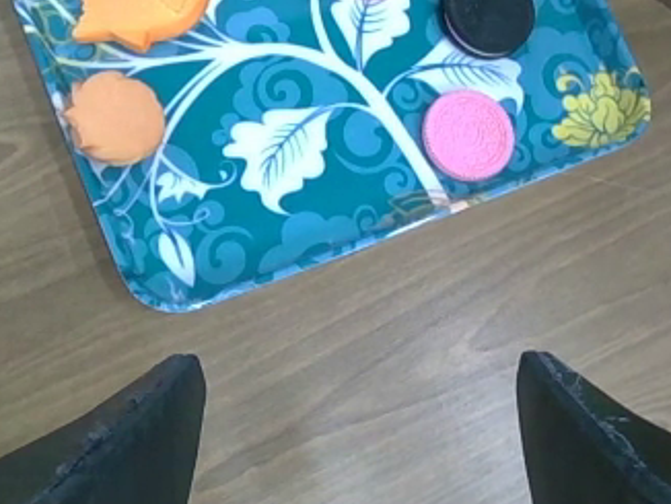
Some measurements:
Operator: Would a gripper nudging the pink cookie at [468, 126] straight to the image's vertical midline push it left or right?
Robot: left
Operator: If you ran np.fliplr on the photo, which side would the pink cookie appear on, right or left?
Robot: left
